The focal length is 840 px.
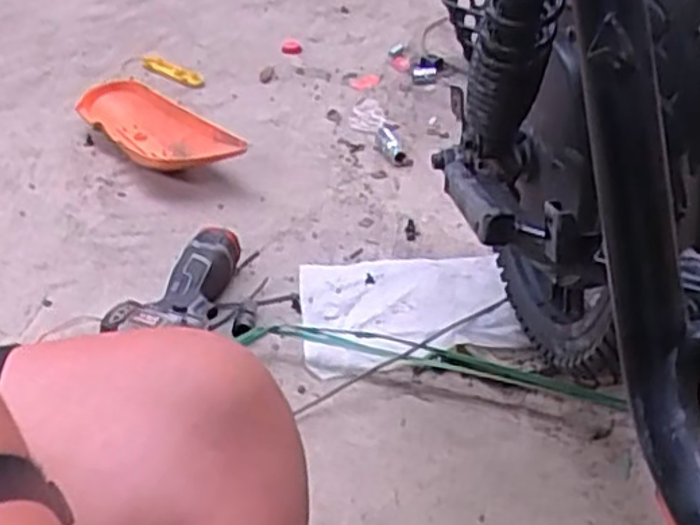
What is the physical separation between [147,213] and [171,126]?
0.549ft

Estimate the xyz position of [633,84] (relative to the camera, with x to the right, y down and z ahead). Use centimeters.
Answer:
(12.4, -7.8, 36.0)

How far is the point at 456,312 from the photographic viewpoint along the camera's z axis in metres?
0.844

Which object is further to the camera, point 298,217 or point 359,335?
point 298,217

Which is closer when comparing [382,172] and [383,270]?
[383,270]

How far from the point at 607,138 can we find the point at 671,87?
18.6cm

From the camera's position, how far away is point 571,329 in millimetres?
693

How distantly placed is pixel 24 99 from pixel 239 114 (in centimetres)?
33.0

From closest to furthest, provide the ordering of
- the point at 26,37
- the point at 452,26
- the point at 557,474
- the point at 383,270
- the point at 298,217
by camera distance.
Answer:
the point at 557,474, the point at 383,270, the point at 298,217, the point at 452,26, the point at 26,37

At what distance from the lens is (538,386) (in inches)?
30.97

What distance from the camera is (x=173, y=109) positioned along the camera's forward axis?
1.144 m

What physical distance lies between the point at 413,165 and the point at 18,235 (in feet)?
1.624

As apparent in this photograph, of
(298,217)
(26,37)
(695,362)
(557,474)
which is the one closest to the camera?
(695,362)

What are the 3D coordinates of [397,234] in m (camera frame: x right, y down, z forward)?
(0.056, -0.034, 0.996)

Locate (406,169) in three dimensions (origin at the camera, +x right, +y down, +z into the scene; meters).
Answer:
(0.074, -0.121, 1.087)

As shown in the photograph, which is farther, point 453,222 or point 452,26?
point 452,26

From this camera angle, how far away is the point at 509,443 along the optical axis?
737mm

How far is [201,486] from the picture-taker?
1.243ft

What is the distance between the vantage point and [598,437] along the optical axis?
74.7cm

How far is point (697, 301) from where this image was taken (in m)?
0.416

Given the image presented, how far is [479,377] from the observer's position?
793 mm

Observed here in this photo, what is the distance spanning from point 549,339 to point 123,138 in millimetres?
677

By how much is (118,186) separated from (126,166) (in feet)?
0.155
